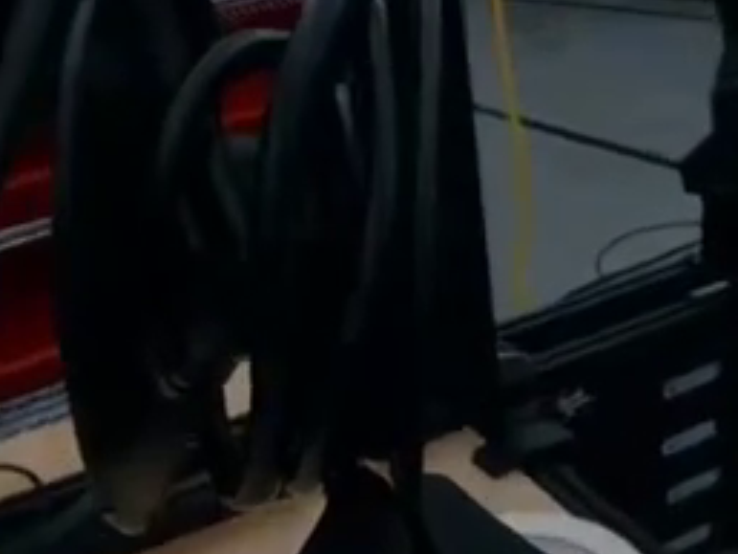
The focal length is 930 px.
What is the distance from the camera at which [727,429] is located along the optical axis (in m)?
0.638

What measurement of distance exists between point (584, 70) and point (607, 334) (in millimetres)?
3877

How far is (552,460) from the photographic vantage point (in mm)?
521

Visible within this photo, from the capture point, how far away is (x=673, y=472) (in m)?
0.631

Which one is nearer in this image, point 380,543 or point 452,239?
point 380,543

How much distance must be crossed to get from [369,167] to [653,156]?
3169 millimetres

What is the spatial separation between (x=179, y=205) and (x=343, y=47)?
0.087 ft

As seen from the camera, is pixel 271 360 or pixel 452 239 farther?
pixel 452 239

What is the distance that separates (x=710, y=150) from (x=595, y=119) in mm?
3064

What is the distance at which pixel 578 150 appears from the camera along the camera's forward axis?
3.301 meters

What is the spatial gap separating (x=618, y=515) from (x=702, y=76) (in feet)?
12.267

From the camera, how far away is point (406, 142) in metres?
0.108

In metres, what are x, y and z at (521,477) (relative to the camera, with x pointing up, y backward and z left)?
(-0.112, -0.512, -0.084)

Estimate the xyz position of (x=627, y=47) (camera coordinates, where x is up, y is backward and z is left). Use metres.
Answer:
(1.072, -4.527, -1.212)

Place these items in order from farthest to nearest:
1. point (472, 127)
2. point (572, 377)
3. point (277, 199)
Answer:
point (572, 377)
point (472, 127)
point (277, 199)

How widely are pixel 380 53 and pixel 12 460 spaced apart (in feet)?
1.809

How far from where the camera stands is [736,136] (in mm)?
601

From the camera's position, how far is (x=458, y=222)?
0.518m

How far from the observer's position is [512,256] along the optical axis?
2575 mm

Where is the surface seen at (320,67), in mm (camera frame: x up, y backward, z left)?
(23, -106, 6)

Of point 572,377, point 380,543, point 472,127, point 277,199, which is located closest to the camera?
point 380,543

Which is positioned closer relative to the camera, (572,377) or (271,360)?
(271,360)

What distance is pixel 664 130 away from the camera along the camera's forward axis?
3.343 metres
